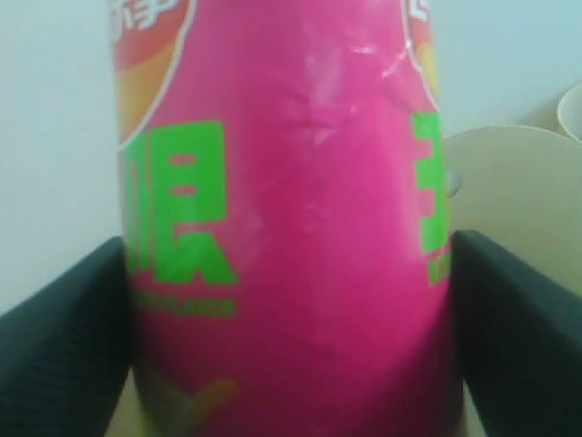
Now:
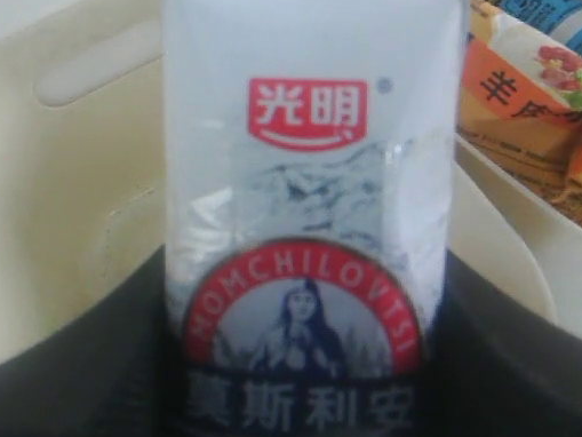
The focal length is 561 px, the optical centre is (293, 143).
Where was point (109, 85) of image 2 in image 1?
hidden
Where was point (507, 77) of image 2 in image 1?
out of view
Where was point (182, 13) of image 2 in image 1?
out of view
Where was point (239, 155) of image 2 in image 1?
out of view
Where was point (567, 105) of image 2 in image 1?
out of view
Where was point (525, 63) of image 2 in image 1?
out of view
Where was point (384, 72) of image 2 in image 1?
out of view
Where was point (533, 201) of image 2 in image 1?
out of view
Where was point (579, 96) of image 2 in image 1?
out of view
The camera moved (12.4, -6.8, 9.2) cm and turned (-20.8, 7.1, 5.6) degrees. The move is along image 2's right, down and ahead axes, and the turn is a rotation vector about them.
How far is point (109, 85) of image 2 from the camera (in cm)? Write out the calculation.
Same point in image 1: hidden, so can't triangulate
Estimated depth ≈ 30.4 cm
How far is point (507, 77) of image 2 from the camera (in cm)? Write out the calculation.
Same point in image 1: out of view, so can't triangulate
Estimated depth ≈ 18.1 cm
